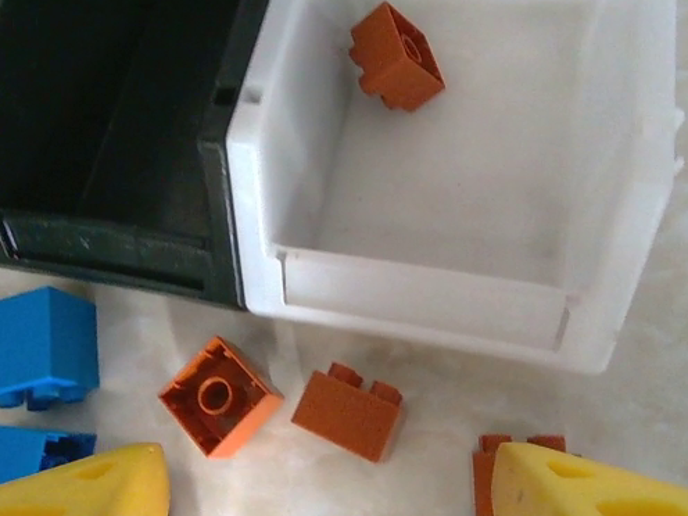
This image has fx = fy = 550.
Prompt: Suppose the loose orange bricks gets towed away from the binned orange brick at (397, 54). Which side of the loose orange bricks is at the front, right or left?
Response: left

Prompt: Sweeping your eyes across from the left edge, would the loose orange bricks be seen after or before the midpoint?
Response: before

